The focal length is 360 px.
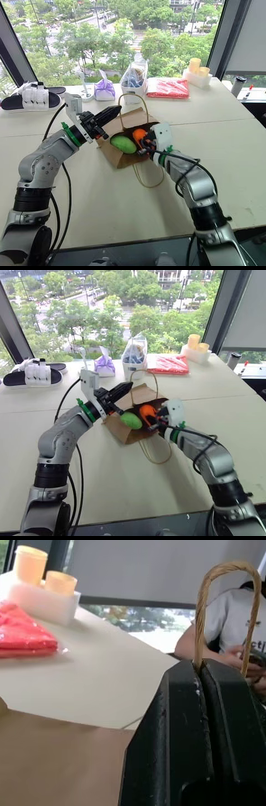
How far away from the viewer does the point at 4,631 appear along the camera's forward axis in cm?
54.0

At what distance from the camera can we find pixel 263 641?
0.957 metres

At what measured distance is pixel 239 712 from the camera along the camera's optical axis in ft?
0.220

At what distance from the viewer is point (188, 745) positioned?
6.1 centimetres

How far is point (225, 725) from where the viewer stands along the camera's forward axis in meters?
0.065

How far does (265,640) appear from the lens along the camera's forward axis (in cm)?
95.7

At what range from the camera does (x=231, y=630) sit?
0.993m

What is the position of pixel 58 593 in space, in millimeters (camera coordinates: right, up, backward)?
(-145, 156, -702)

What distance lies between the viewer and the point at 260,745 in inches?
2.40

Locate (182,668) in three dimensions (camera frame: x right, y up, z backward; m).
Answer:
(0.012, 0.001, -0.087)

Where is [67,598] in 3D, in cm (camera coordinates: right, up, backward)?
(-12.9, 15.0, -71.3)

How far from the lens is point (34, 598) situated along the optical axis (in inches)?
26.87
